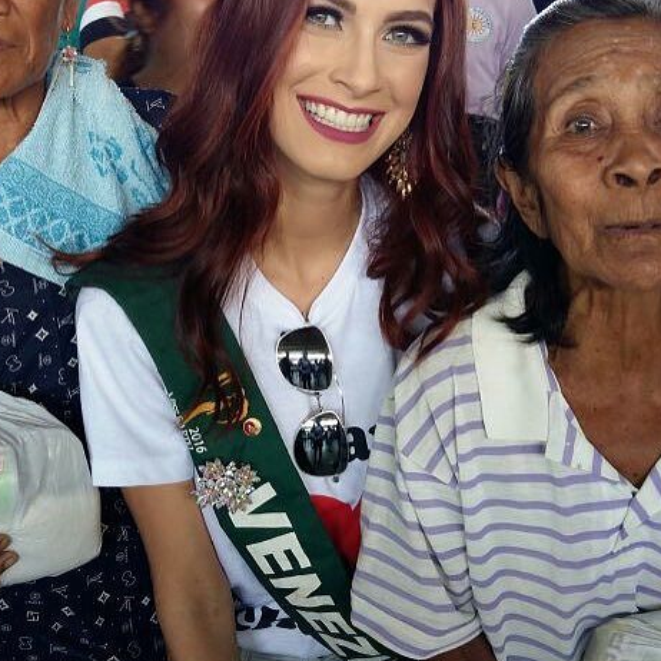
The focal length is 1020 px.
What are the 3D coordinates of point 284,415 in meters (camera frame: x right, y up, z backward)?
(-0.08, -0.15, -1.75)

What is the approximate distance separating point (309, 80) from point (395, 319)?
43 cm

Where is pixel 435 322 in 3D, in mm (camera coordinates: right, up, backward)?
(173, 13, -1685)

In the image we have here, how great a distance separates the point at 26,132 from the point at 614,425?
1.14m

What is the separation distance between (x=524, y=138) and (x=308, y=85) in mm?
364

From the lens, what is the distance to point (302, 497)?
5.58 ft

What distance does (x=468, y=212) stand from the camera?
1.90 m

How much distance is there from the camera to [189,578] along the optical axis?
173cm

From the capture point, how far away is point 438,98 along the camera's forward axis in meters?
1.85

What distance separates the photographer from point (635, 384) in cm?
155

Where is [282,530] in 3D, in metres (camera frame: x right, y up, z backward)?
(-0.08, -0.33, -1.70)

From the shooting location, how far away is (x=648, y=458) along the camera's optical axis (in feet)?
4.95

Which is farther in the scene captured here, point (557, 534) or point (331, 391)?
point (331, 391)

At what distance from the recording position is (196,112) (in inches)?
69.8

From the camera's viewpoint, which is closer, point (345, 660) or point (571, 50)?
point (571, 50)

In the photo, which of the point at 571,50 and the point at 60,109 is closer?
the point at 571,50

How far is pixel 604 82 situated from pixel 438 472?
0.62m

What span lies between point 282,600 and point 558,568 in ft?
1.66

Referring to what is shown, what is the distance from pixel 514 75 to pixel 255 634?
109cm

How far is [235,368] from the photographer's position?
5.54ft

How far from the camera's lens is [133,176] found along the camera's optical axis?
1849mm
